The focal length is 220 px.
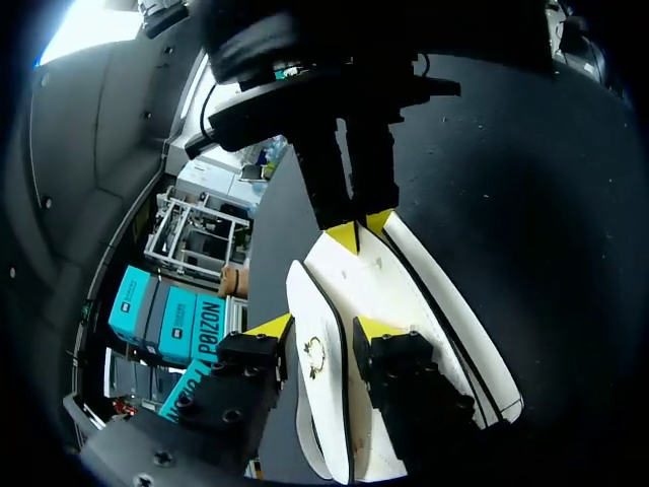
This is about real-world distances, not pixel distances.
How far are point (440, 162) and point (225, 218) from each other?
13.129 ft

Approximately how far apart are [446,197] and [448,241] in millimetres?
36

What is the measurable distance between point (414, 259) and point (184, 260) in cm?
333.5

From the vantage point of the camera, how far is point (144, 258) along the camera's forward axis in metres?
2.35

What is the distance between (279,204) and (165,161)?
5.79m

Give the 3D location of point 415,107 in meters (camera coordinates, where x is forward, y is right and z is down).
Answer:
(0.192, 0.103, -0.152)

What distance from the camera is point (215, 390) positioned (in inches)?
2.26

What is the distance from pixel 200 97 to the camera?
3.67 m

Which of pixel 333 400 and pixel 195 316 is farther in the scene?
pixel 195 316

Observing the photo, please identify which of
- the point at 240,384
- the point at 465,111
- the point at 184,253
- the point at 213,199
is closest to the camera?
the point at 240,384

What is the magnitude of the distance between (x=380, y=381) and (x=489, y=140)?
6.79 inches

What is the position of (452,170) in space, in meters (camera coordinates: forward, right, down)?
(0.142, 0.102, -0.056)

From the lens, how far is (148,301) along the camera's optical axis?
74.2cm

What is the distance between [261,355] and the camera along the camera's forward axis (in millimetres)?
77

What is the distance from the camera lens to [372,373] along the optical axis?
72 millimetres

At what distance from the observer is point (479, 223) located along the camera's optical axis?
4.56 inches

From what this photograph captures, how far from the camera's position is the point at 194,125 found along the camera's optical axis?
4.09m

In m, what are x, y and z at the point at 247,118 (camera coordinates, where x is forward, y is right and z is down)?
(0.068, -0.029, -0.047)

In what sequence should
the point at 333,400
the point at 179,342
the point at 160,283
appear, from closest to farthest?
the point at 333,400 → the point at 179,342 → the point at 160,283

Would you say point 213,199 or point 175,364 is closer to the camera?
point 175,364

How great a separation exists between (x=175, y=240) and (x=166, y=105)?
140.44 inches

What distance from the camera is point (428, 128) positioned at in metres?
0.17

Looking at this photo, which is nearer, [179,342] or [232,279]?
[179,342]
